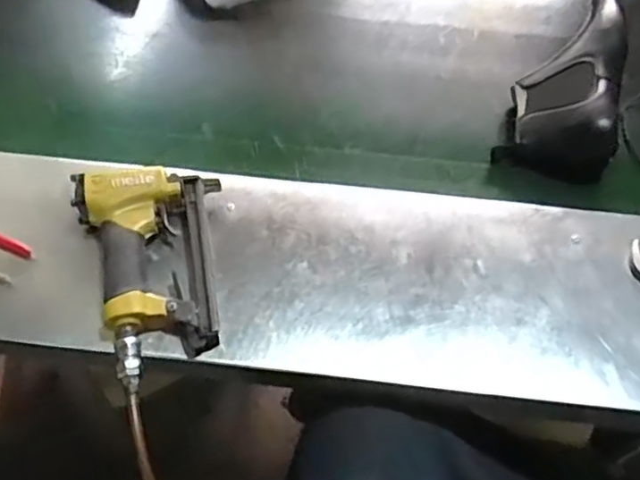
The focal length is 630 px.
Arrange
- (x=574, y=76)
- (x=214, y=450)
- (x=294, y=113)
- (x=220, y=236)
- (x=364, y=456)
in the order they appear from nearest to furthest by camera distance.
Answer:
(x=364, y=456) → (x=220, y=236) → (x=574, y=76) → (x=294, y=113) → (x=214, y=450)

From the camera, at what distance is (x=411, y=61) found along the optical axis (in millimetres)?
871

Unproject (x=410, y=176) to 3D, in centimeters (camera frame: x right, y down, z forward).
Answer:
(10.5, -7.3, 72.6)

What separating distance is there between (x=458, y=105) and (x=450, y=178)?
0.492 feet

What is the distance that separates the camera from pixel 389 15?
90.6cm

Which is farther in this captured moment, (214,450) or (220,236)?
(214,450)

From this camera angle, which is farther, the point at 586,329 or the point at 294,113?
the point at 294,113

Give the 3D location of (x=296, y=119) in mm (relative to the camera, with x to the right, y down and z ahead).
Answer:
(-30, -155, 811)

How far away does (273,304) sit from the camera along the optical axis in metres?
0.605

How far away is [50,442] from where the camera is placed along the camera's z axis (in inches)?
47.71

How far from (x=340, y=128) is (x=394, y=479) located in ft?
1.431

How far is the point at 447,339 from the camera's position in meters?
0.599

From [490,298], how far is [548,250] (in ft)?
0.289

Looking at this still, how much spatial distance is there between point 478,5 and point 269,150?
1.462 feet

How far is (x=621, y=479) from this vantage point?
2.966 feet

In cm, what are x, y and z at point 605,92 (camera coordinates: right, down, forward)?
(32.5, -16.7, 71.4)

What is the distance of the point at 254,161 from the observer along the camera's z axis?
744 mm

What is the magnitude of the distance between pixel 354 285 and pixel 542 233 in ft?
0.682

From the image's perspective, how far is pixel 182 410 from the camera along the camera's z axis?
1234mm

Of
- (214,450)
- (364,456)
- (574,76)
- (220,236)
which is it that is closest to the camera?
(364,456)

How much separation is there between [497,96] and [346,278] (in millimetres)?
366

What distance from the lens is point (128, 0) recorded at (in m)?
0.936
